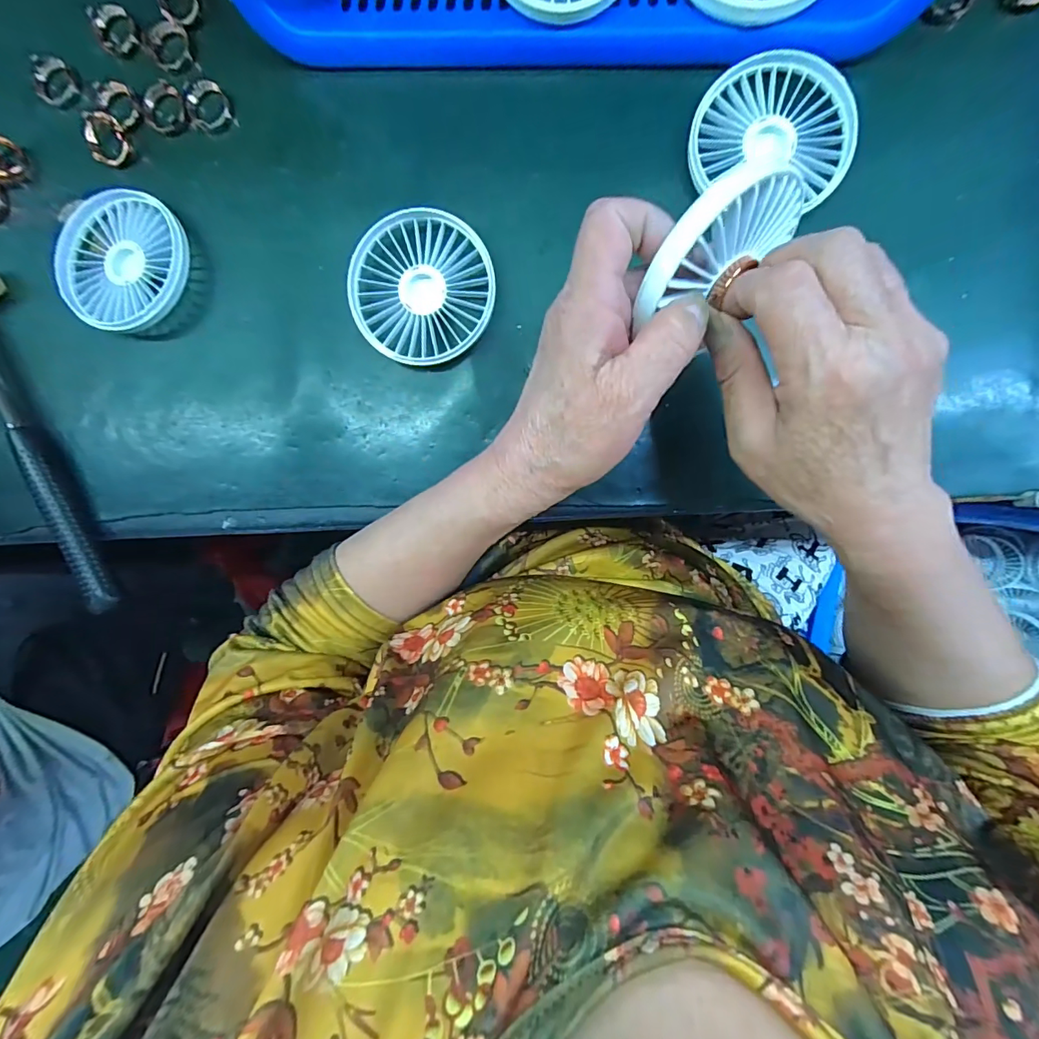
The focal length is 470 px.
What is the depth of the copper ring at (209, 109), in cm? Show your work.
Edges: (209, 78), (209, 134)
Physical span ≈ 3.5 cm
Apparent span = 134 - 78 = 56 px
Depth = focal length · physical span / apparent span = 470 · 3.5 / 56 = 29.4 cm
